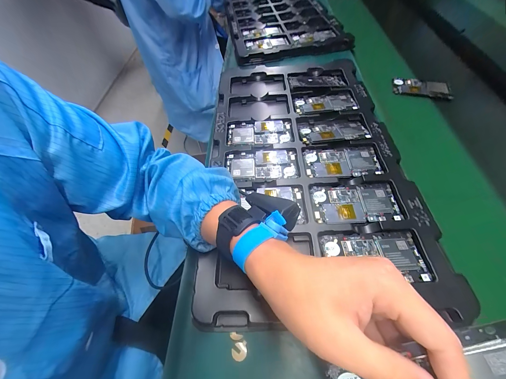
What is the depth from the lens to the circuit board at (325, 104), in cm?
46.7
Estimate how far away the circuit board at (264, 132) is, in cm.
43.9
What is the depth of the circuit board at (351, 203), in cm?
33.5
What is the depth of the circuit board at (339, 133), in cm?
42.3
